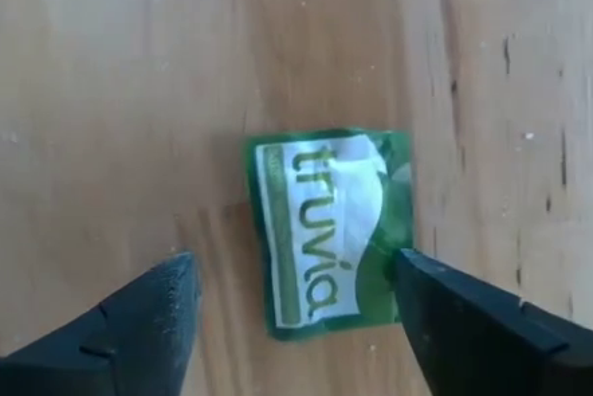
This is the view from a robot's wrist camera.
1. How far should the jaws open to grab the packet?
Looks like 3.5 cm.
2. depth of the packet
The depth is 10.0 cm.
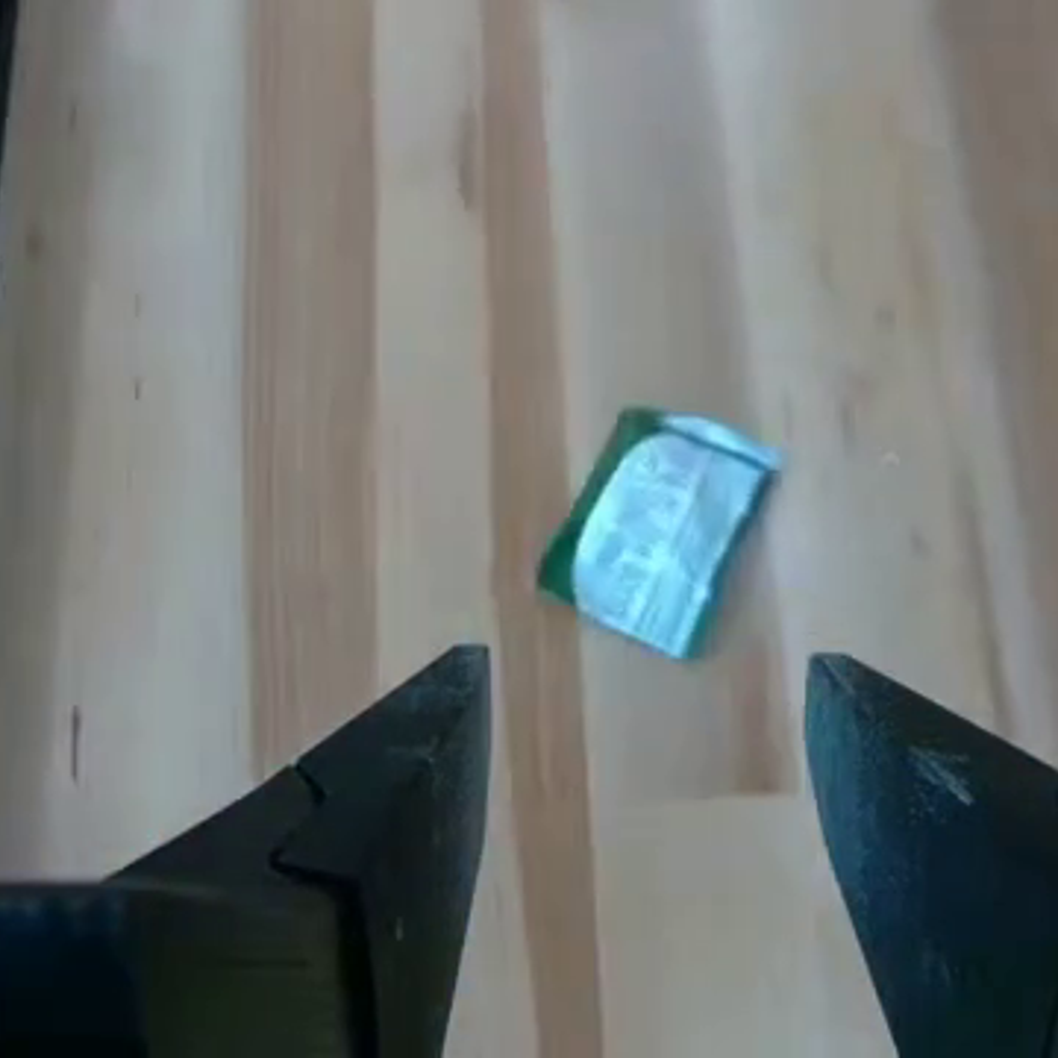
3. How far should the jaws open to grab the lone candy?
Looks like 3.6 cm.
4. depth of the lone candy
The depth is 20.9 cm.
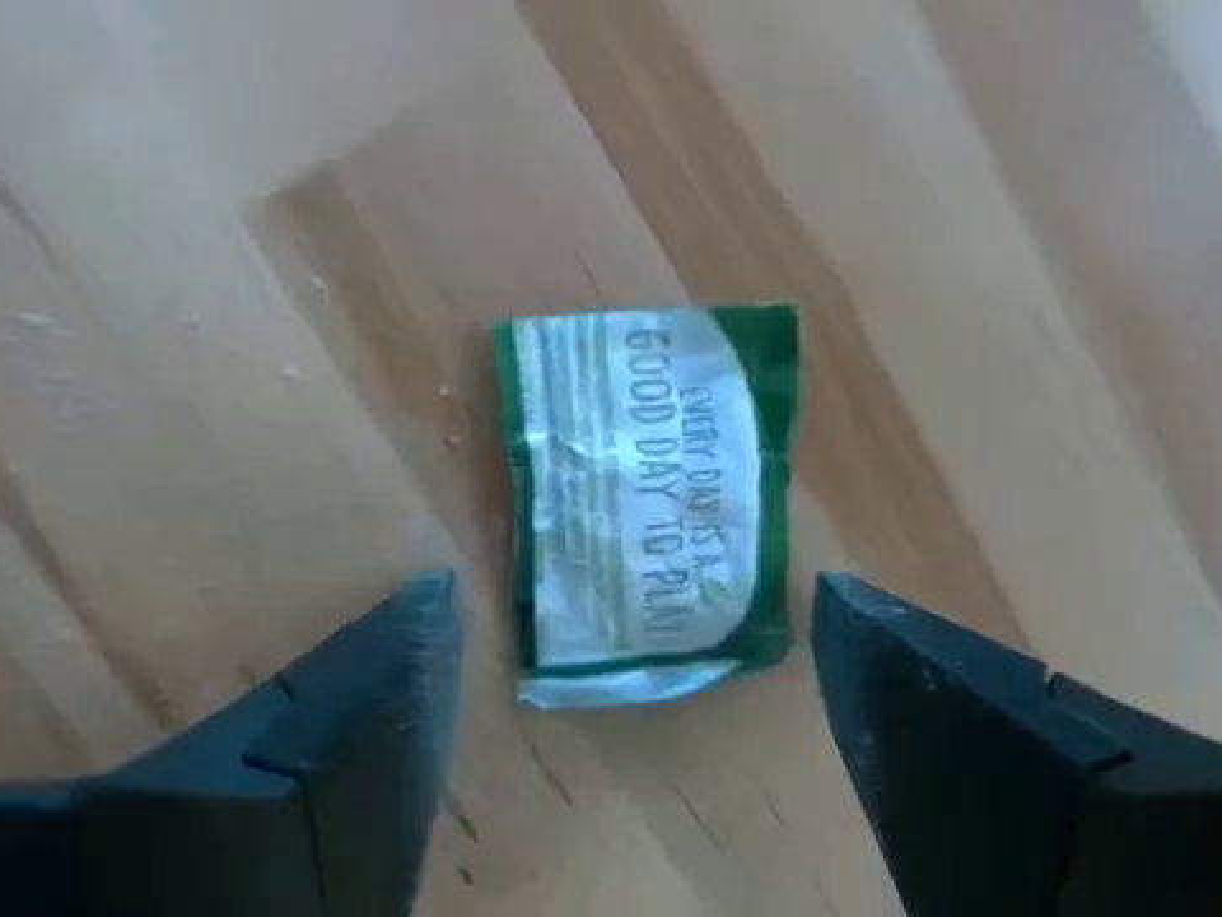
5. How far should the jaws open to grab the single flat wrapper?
Looks like 3.6 cm.
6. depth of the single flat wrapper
The depth is 10.9 cm.
